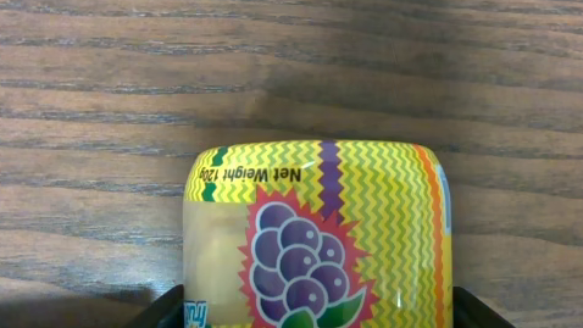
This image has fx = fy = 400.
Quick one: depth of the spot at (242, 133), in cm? 12.1 centimeters
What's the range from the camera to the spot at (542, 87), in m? 0.122 meters
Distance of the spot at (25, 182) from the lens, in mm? 120 millimeters
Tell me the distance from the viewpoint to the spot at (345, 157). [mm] 67 millimeters
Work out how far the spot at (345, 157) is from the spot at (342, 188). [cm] 0.5 centimeters
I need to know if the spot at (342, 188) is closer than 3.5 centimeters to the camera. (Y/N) N
